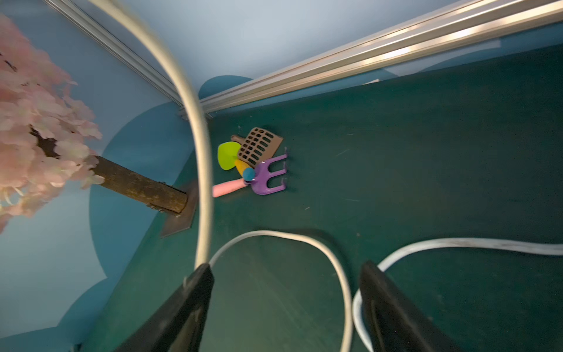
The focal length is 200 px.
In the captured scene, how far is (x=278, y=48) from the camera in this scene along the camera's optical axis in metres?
0.383

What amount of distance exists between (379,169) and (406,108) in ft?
0.302

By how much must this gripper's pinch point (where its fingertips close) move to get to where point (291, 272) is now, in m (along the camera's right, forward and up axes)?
(0.013, 0.172, -0.084)

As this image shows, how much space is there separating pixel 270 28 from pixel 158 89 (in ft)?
1.613

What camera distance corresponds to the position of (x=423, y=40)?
0.764ft

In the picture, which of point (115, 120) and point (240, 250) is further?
point (115, 120)

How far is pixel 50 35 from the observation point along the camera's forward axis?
49.2cm

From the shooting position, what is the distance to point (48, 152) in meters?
0.332

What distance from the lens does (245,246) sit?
1.111 feet

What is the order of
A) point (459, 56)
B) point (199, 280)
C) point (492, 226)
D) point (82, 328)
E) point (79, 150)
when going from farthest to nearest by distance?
point (82, 328), point (79, 150), point (459, 56), point (492, 226), point (199, 280)

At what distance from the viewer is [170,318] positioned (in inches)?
2.55

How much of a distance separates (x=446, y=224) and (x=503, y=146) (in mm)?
92

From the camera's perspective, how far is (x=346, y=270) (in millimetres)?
228

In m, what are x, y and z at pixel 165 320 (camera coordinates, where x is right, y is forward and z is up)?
(-0.038, 0.064, -0.047)

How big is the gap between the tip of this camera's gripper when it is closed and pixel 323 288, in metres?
0.170

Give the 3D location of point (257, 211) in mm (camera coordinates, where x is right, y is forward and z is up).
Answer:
(-46, 363, -79)

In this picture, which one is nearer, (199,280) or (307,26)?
(199,280)

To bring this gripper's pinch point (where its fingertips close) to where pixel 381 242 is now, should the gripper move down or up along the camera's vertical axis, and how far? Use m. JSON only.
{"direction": "down", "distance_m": 0.030}

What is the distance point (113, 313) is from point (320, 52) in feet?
2.463

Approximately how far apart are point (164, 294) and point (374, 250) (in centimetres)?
43.0

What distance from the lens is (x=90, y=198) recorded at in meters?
0.552

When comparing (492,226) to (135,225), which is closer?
(492,226)

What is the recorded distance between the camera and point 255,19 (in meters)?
0.350

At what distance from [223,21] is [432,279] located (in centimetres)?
47.7

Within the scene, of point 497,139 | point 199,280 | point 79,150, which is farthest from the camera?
point 79,150

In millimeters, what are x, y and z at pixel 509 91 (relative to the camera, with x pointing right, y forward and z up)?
(246, 213, 73)

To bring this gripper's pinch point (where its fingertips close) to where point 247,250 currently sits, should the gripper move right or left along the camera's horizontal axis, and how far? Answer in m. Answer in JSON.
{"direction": "left", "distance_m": 0.060}
